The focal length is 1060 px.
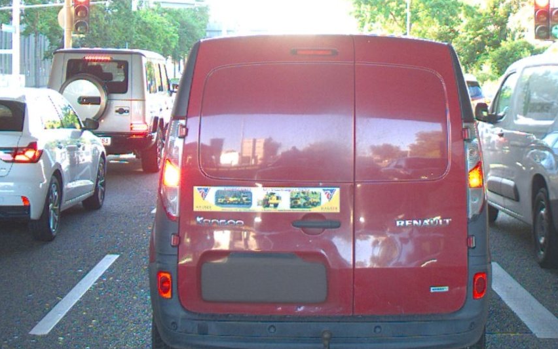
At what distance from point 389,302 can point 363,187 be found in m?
0.54

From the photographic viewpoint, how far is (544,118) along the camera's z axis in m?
9.34

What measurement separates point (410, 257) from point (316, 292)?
48 centimetres

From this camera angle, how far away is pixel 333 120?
16.6ft

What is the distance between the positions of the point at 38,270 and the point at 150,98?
345 inches

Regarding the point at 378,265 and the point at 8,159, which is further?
the point at 8,159

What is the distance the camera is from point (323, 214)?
16.8ft

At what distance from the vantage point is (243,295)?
5082mm

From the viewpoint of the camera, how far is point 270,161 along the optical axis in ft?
16.7

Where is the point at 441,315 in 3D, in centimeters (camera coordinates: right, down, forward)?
(78, 64, 510)

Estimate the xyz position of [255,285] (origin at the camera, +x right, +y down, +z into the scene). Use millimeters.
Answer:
(-113, 496, 5075)

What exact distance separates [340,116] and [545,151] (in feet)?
14.7

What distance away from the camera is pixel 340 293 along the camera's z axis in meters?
5.11

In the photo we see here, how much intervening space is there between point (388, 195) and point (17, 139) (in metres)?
5.65

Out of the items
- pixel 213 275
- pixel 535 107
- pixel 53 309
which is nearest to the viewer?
pixel 213 275

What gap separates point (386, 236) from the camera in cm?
510

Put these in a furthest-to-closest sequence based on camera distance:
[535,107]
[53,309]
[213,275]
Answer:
1. [535,107]
2. [53,309]
3. [213,275]

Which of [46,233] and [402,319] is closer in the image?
[402,319]

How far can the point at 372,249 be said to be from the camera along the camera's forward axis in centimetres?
508

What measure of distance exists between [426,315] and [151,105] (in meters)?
12.6

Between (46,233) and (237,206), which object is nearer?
(237,206)

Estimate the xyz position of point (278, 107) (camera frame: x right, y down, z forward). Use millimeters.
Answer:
(-2, -305, 5085)

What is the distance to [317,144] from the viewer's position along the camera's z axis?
5.05m
